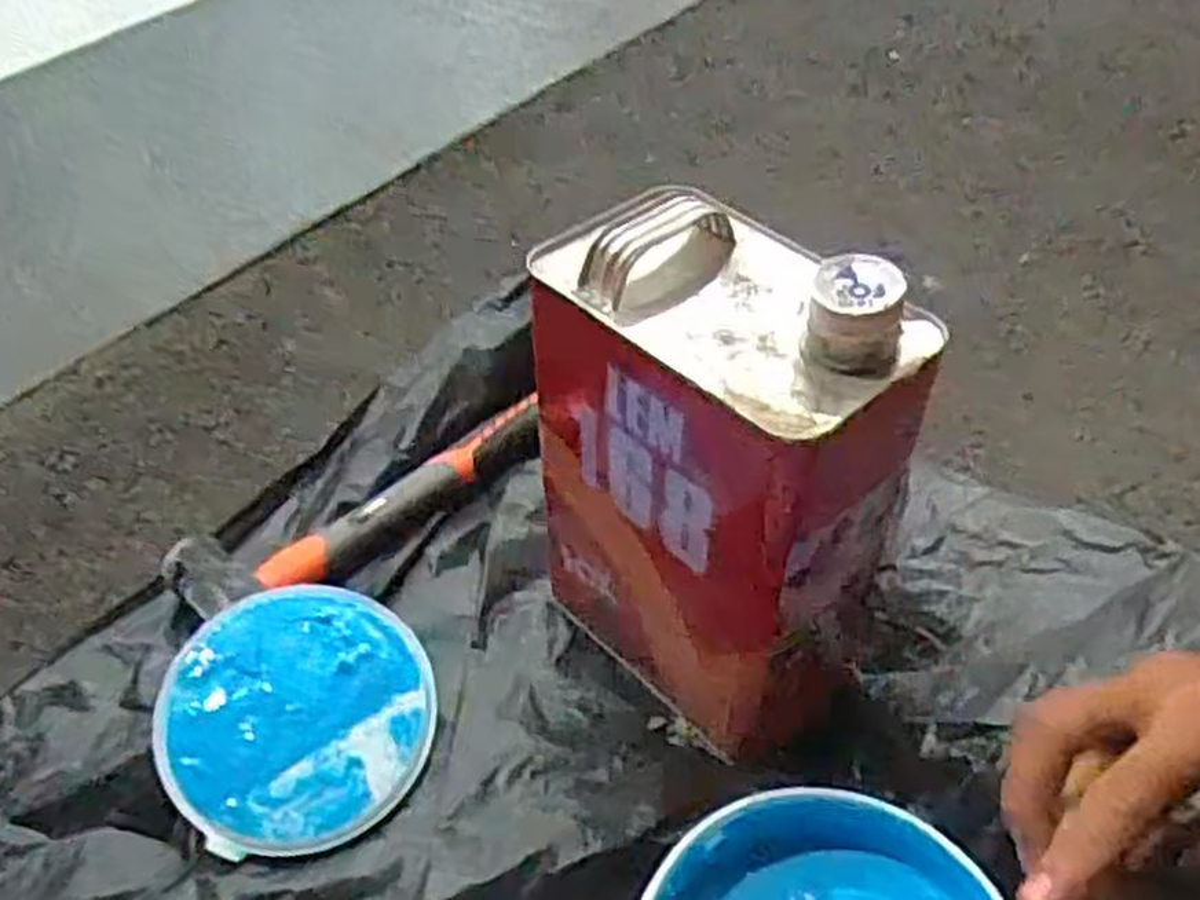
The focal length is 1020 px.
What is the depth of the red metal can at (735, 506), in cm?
51.5
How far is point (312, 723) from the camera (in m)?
0.547
